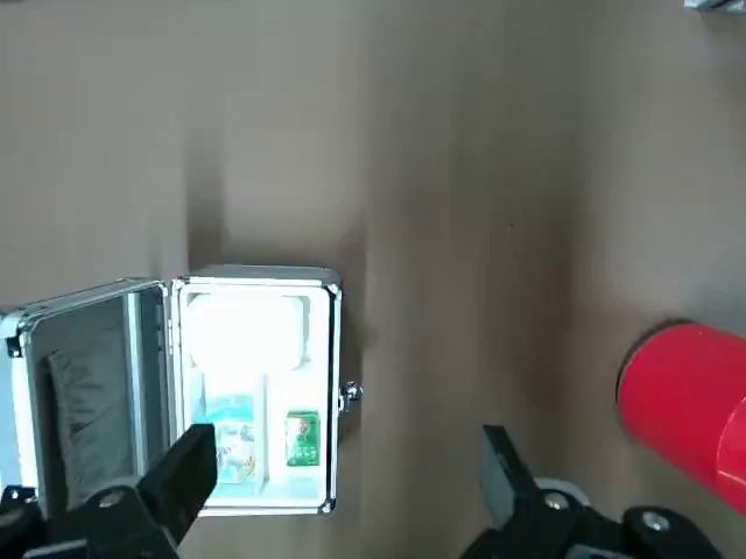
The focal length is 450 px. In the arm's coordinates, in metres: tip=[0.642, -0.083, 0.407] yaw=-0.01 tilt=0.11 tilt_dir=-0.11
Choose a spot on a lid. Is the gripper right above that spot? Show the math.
Lid: pixel (231, 348)
Where the gripper would land: (338, 297)
Gap right in the image ≈ -0.107 m
Gap up in the image ≈ -0.050 m
Image right, in the arm's axes = (cos(yaw), sin(yaw)) = (cos(-0.01), sin(-0.01)) = (1.000, -0.010)
Image up, in the arm's axes = (-sin(yaw), cos(yaw)) = (0.010, 1.000)
Move = gap right × image right + gap up × image up = -0.107 × (1.000, -0.010) + (-0.050) × (0.010, 1.000) = (-0.107, -0.049) m
New position = tip + move = (0.642, -0.083) + (-0.107, -0.049) = (0.535, -0.132) m
Length of the move = √((-0.107)² + (-0.049)²) = 0.118 m
Lined up (within 0.02 m)? 0.118 ≥ 0.02, so no
